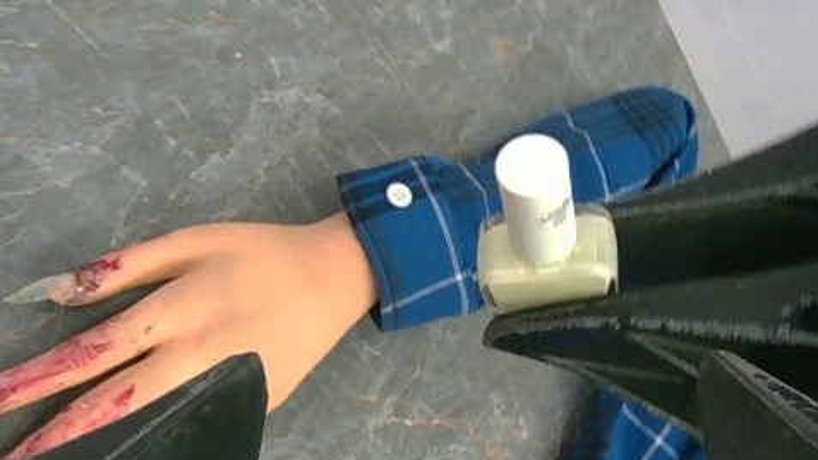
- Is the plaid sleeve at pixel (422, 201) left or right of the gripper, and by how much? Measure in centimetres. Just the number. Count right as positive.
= -3.2
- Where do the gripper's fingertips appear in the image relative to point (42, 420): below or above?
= above
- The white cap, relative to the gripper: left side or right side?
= right
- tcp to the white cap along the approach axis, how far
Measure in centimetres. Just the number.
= 3.8
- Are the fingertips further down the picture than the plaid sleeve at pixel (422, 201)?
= yes
